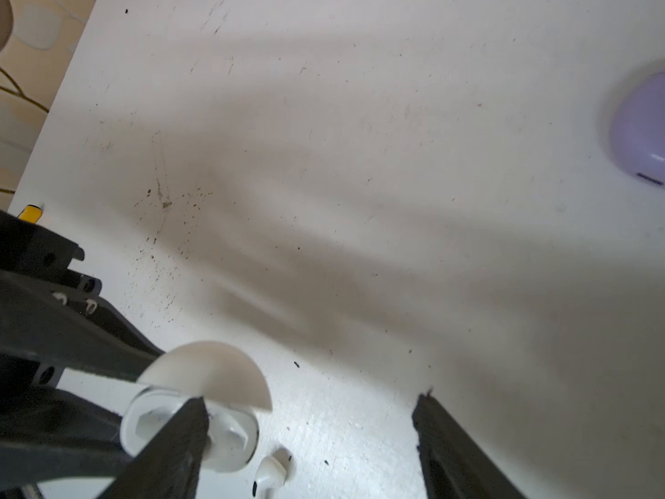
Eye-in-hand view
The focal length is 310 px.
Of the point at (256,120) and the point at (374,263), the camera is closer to the point at (374,263).
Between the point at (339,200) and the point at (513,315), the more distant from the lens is the point at (339,200).
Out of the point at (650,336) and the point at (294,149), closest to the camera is the point at (650,336).
